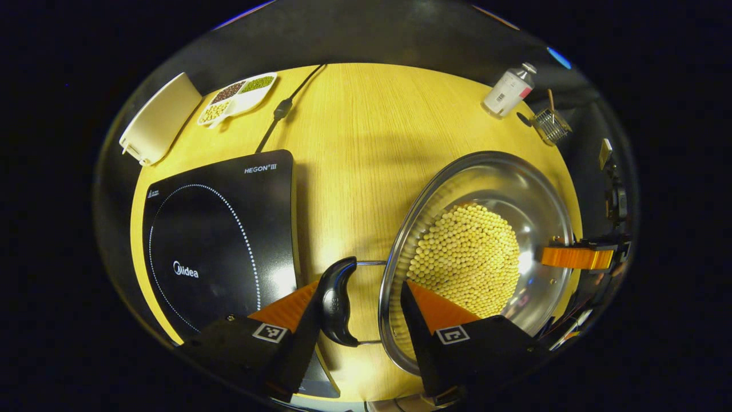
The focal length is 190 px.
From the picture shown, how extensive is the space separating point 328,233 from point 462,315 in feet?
0.481

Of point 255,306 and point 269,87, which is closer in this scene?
point 255,306

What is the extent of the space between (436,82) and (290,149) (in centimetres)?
32.4

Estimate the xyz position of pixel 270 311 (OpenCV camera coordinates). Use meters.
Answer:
(-0.057, 0.069, 0.083)

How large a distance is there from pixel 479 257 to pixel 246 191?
0.821 feet

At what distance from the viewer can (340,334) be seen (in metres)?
0.101

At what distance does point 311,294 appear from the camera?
11.1cm

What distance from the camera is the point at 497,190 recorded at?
0.558 ft

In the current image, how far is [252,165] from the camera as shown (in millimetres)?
142

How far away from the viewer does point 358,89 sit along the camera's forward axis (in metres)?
0.242

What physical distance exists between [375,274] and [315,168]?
14.8cm

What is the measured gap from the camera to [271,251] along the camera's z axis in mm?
126

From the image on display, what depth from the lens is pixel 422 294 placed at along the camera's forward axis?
114 millimetres

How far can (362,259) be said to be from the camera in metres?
0.179

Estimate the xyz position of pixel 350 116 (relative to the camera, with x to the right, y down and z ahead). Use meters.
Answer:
(-0.020, -0.148, 0.223)

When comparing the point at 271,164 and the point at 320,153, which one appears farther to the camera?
the point at 320,153

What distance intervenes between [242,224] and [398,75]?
384 millimetres

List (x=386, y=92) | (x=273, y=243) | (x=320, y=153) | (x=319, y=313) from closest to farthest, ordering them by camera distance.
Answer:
(x=319, y=313), (x=273, y=243), (x=320, y=153), (x=386, y=92)

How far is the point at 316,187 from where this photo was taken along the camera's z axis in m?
0.194

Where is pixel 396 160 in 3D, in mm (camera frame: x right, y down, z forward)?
(37, -68, 209)

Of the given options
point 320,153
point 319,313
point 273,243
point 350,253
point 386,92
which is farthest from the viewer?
point 386,92

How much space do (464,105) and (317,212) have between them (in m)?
0.334

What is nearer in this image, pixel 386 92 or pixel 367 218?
pixel 367 218
